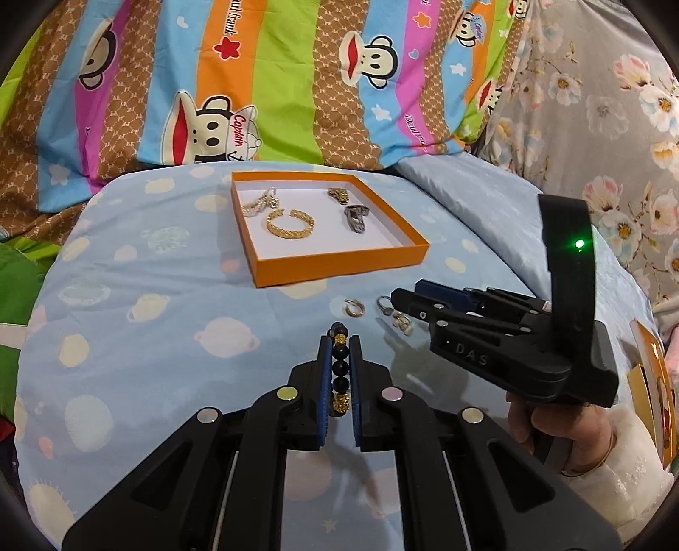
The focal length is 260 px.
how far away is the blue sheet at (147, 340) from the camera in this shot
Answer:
161mm
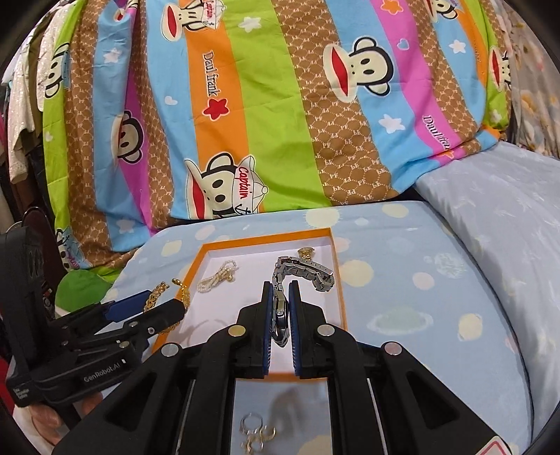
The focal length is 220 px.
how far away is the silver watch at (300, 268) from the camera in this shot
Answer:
142mm
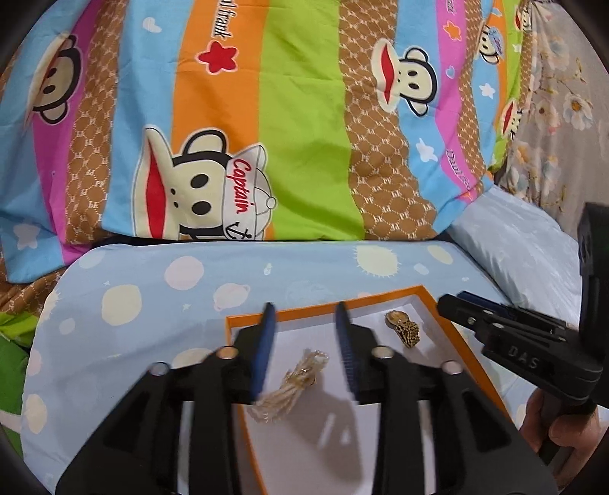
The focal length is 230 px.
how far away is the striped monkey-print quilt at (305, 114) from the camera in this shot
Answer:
323mm
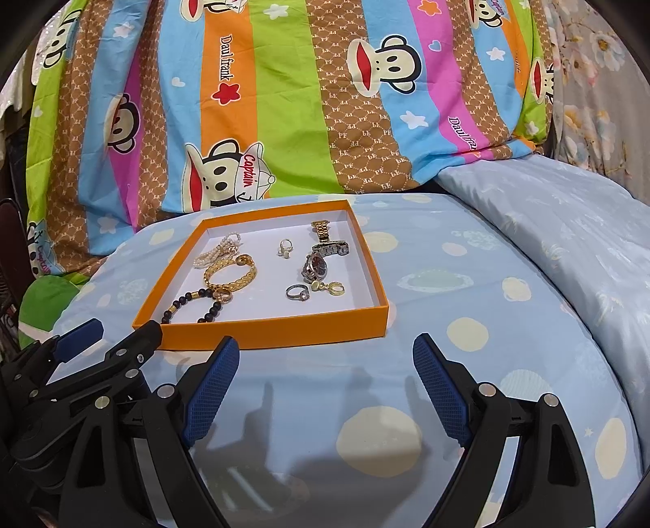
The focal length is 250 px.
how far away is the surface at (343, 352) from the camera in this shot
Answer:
172mm
